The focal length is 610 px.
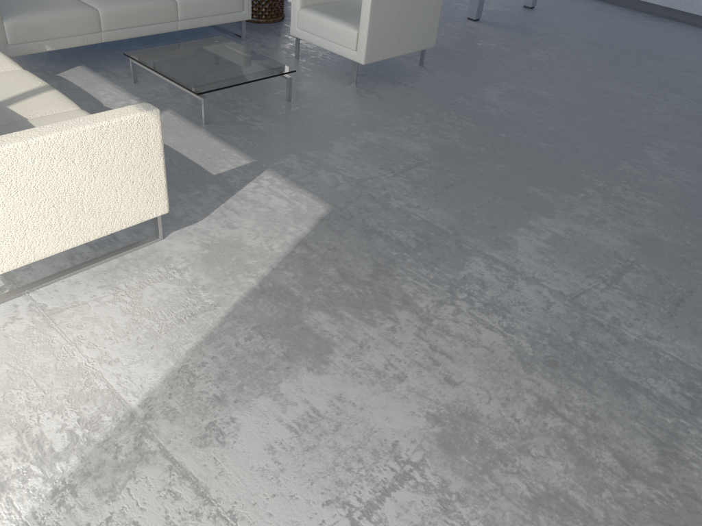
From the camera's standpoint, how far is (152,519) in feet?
5.11

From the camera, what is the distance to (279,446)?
1.77m

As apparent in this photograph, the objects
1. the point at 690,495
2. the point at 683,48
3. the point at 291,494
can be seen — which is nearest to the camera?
the point at 291,494

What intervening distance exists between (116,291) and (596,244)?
6.93 ft

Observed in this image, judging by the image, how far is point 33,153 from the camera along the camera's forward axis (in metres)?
1.91

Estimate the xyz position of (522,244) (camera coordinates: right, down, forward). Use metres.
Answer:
(0.78, -0.08, 2.78)

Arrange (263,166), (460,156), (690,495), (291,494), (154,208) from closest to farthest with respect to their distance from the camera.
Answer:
(291,494)
(690,495)
(154,208)
(263,166)
(460,156)

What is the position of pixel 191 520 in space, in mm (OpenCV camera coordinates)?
(-410, 663, 1566)

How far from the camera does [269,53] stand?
4.57 m

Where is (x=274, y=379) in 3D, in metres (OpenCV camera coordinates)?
(-0.25, 0.38, 1.98)

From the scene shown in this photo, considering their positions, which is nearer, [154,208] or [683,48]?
[154,208]

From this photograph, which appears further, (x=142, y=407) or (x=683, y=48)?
(x=683, y=48)

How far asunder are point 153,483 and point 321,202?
62.7 inches

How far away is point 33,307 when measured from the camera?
2133mm

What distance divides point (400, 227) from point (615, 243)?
1.03m

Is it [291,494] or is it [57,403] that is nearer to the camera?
[291,494]

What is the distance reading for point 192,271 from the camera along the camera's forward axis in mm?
2384

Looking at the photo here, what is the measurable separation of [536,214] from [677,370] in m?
1.06

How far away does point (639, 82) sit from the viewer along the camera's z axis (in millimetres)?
4895

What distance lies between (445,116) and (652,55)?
288 cm

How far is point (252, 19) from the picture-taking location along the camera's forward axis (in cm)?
514

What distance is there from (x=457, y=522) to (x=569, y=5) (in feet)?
22.4

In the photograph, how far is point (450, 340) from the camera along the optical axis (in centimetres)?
221
